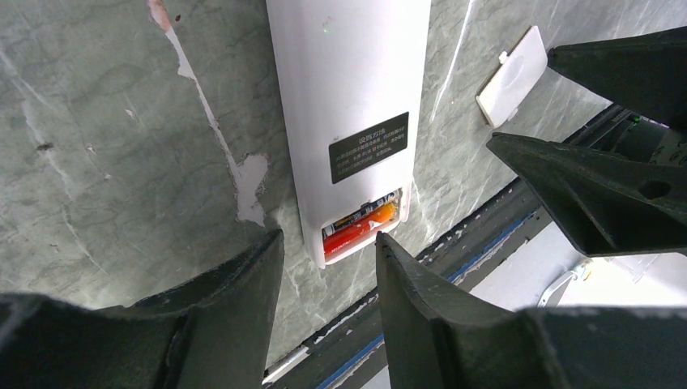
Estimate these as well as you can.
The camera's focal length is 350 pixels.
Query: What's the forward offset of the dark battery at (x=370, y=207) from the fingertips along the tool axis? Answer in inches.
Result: The dark battery at (x=370, y=207): 0.6 in.
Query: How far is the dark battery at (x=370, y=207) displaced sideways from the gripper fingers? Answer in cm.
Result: That's 1.9 cm to the right.
